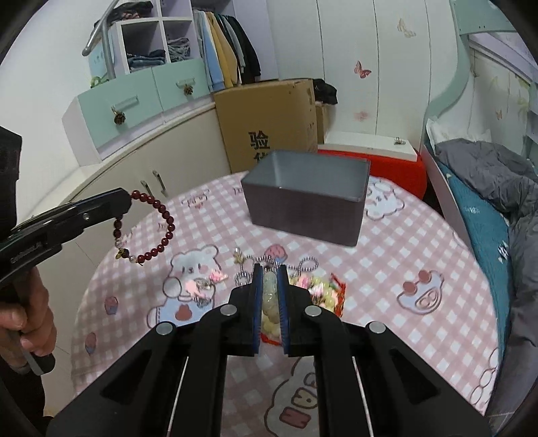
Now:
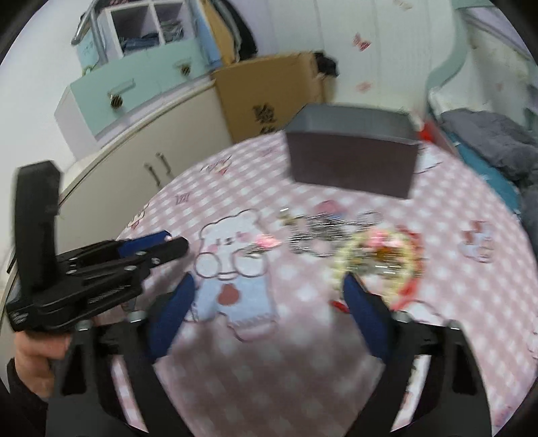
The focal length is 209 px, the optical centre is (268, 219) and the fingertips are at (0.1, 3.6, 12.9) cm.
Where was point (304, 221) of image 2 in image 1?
[251, 261]
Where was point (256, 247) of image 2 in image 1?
[207, 279]
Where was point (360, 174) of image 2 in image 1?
[307, 223]
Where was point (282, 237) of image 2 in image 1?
[231, 274]
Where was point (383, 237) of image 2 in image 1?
[310, 285]
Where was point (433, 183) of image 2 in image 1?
[386, 231]
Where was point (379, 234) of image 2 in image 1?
[307, 281]
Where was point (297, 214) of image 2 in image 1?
[247, 254]
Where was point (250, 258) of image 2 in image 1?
[202, 287]
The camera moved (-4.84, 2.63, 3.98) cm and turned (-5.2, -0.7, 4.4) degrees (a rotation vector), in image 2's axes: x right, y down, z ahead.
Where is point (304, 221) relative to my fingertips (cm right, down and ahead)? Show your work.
Same point in image 1: (251, 261)
Lens distortion: small
With the camera's turn undone = (251, 261) rotated by (5.2, 0.7, -4.4) degrees = (256, 243)
Shift in x = 256 − 304 = -48 px
Pixels from centre = 256 − 268 = -12 px
Depth = (focal length × move right − pixels from centre × move ahead) ÷ shift = (209 × (-4.84) − (-12) × 3.98) ÷ (-48) = (-1011.56 − (-47.76)) ÷ (-48) = -963.8 ÷ (-48) = 20.1 cm
Right of the camera = (x − centre x) × depth ÷ focal length = (304 − 268) × 20.1 ÷ 209 = 3.5 cm
Down from the camera = (y − centre y) × depth ÷ focal length = (221 − 219) × 20.1 ÷ 209 = 0.2 cm
From the fingertips = (right, down, depth) − fingertips = (3.5, 0.2, 20.1) − (0.1, 3.6, 12.9) = (3.4, -3.4, 7.2) cm
Would the fingertips close on that exact spot? no
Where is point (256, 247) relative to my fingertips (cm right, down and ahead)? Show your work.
Same point in image 1: (207, 279)
Lens distortion: too large to triangulate
Depth by eye ≈ 19.1 cm
Right of the camera = (x − centre x) × depth ÷ focal length = (256 − 268) × 19.1 ÷ 209 = -1.1 cm
Down from the camera = (y − centre y) × depth ÷ focal length = (247 − 219) × 19.1 ÷ 209 = 2.6 cm
From the fingertips = (right, down, depth) − fingertips = (-1.1, 2.6, 19.1) − (0.1, 3.6, 12.9) = (-1.2, -1.0, 6.2) cm
Would the fingertips close on that exact spot? no
